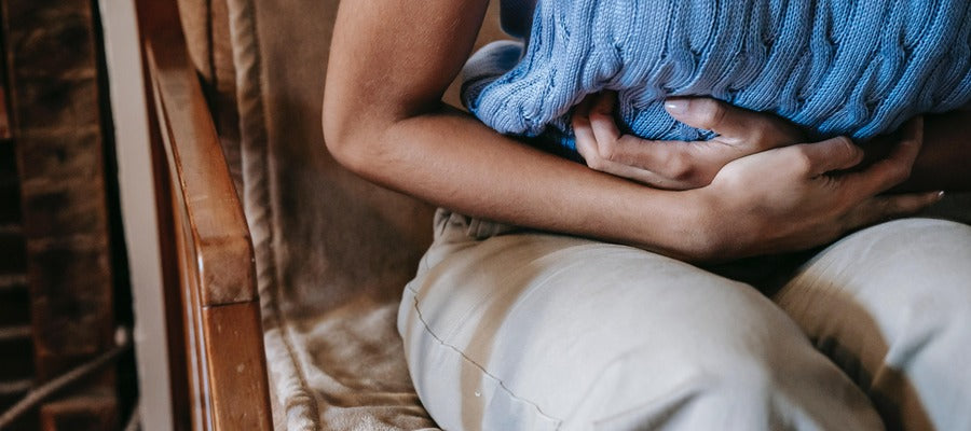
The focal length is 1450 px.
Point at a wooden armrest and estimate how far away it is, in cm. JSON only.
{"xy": [202, 178], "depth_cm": 100.9}
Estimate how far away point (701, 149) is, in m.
1.01
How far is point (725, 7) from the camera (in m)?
0.92
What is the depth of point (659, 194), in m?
1.02
